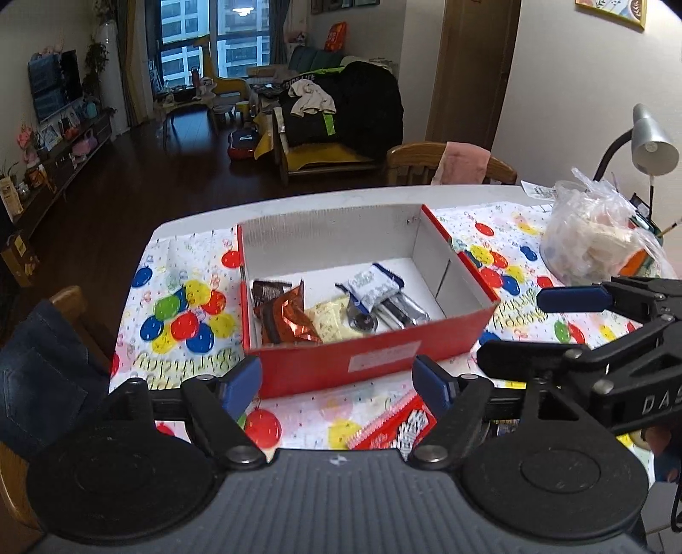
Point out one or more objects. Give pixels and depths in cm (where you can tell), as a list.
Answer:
- desk lamp (650, 140)
- orange-brown foil pack (290, 321): 37.0 cm
- red-and-white snack pack (394, 428): 31.4 cm
- red cardboard box (375, 356): 33.3 cm
- silver pack (403, 311): 43.4 cm
- white-and-blue pack (373, 287): 44.0 cm

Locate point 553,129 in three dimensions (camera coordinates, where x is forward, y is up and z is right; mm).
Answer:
(917, 598, 835)

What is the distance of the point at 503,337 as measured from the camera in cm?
43.0

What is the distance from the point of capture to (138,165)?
8.327 ft

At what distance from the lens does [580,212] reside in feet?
1.519

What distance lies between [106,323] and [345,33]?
3.128 m

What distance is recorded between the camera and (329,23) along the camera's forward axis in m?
2.680

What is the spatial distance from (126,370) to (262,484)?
421 millimetres

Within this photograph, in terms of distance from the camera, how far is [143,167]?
2.514 m

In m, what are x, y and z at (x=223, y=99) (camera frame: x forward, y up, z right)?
(3.709, 2.579, -1.597)

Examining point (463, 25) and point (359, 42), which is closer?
point (463, 25)

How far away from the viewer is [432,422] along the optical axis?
0.311 metres

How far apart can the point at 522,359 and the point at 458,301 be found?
0.304 m

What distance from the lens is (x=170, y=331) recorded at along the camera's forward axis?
0.410 metres

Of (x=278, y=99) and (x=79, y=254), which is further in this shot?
(x=278, y=99)

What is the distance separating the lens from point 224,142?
285.2cm

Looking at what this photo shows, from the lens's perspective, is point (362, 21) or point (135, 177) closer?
point (362, 21)

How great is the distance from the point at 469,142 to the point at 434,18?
46.86 inches
